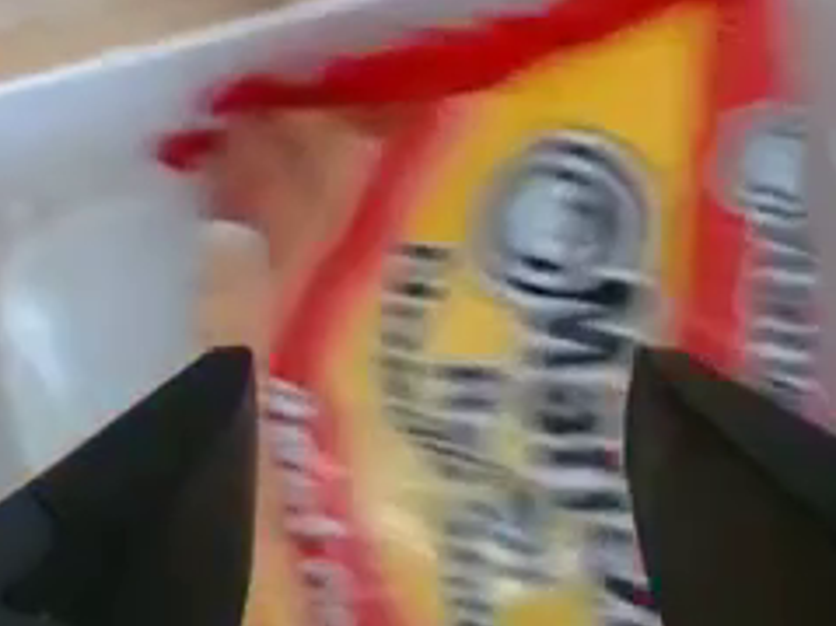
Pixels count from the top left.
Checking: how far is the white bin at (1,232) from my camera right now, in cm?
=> It's about 26.8 centimeters away.
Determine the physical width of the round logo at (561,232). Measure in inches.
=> 0.9 inches
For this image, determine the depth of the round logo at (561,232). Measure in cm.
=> 17.3 centimeters, roughly.
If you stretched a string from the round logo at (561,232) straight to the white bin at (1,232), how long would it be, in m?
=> Close to 0.148 meters.
